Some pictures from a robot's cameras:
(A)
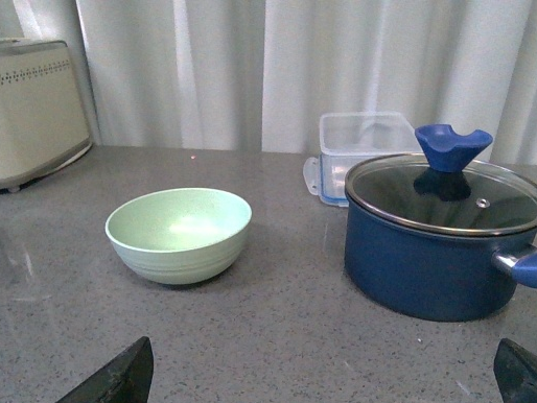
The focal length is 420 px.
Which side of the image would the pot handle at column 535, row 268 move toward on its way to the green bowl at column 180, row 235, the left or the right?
left

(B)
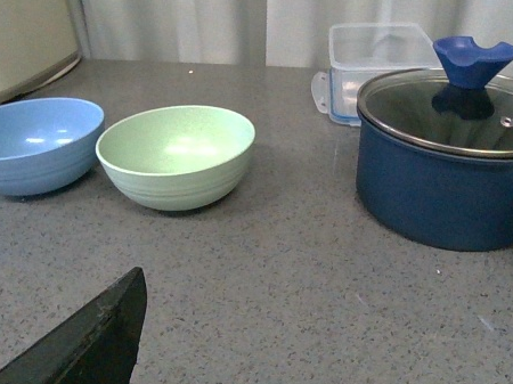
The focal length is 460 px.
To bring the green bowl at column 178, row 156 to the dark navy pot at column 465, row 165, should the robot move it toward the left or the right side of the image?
right

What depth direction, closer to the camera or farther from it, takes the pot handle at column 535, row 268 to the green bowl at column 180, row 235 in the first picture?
farther

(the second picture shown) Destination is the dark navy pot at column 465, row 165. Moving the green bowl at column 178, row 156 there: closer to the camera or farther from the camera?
closer

